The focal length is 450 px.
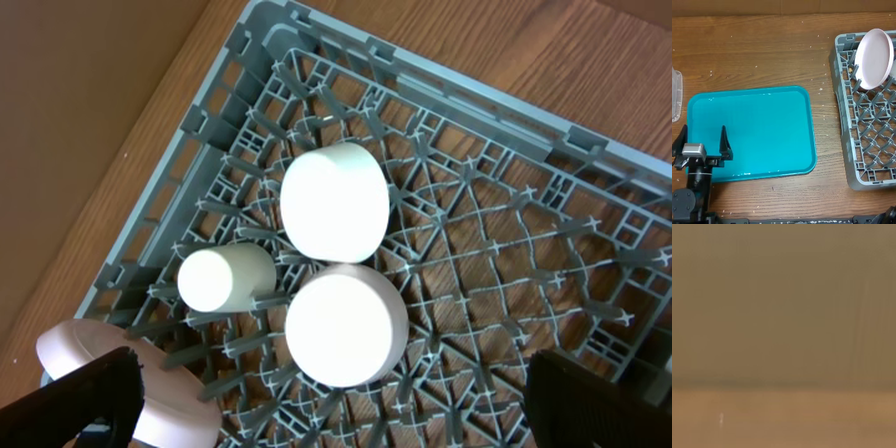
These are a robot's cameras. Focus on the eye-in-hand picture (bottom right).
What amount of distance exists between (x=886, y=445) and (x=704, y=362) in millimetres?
266

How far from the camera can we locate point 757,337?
2.053 ft

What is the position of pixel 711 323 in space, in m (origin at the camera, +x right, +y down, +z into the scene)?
(-0.099, -0.017, 0.611)

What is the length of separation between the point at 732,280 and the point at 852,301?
164mm

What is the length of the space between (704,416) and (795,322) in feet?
0.588

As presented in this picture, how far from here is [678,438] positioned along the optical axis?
0.502m

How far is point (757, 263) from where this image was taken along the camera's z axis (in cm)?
59.2

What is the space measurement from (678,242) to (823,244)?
0.186 m

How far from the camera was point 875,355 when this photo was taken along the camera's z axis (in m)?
0.657

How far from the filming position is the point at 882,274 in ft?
2.034

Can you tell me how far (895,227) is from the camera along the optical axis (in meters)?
0.601

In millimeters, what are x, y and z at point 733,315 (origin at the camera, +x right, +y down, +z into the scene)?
(-69, -28, 611)

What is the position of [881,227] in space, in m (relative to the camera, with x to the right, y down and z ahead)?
(0.122, -0.138, 0.598)

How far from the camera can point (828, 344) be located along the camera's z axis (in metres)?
0.642

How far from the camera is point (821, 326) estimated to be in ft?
2.074

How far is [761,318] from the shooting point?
617 millimetres
